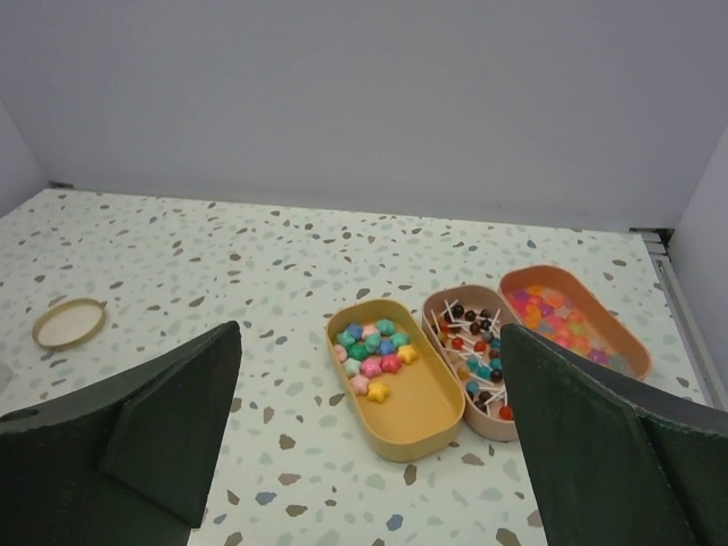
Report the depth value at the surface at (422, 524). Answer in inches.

15.3in.

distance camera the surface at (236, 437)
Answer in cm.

46.0cm.

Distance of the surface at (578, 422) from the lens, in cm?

9.3cm.

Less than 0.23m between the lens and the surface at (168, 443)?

Yep.

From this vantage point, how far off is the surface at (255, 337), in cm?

56.3cm.

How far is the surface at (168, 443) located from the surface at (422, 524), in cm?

35.2cm.

